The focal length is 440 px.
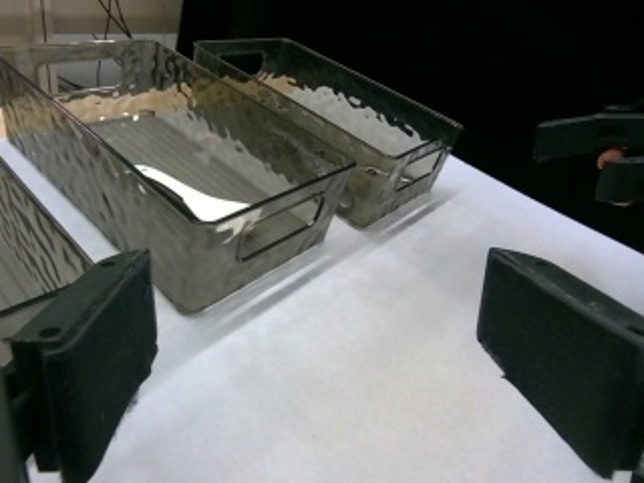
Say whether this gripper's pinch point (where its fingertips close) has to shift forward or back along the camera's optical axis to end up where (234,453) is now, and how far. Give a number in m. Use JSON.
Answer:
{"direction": "forward", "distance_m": 0.100}

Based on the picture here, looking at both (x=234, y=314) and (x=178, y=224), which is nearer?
(x=178, y=224)

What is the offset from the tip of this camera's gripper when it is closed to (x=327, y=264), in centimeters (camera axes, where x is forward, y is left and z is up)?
(23.7, -0.4, -1.1)

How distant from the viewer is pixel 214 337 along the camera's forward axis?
264mm

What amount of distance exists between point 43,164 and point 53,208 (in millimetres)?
43

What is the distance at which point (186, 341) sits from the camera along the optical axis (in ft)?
0.84

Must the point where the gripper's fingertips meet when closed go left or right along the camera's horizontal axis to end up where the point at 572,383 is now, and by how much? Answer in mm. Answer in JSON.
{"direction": "right", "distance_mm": 42}

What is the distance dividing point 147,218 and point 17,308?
0.10 m

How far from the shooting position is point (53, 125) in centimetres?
29.0

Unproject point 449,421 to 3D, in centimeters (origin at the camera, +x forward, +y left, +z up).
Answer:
(26.9, -7.6, -10.8)

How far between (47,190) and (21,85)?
0.08 meters

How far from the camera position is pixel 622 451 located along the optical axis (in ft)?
0.23

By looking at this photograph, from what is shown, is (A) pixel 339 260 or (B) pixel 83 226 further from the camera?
(A) pixel 339 260

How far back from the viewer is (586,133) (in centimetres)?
31.2

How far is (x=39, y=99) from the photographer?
288 mm

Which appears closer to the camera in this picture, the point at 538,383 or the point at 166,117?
the point at 538,383

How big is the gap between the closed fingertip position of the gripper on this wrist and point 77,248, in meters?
0.13

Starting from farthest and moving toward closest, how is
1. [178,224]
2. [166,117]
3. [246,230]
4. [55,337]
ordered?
1. [166,117]
2. [246,230]
3. [178,224]
4. [55,337]

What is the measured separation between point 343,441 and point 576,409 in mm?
184

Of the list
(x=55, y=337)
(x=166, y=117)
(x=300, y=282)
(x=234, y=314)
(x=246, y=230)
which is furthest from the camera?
(x=166, y=117)

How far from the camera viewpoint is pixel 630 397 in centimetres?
6.8

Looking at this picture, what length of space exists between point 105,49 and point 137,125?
0.250ft

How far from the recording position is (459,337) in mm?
330

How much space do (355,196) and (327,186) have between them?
88mm

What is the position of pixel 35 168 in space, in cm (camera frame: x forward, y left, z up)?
(33.7, 23.5, 6.0)

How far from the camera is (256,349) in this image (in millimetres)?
267

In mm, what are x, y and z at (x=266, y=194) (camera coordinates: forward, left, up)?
(398, 51, 43)
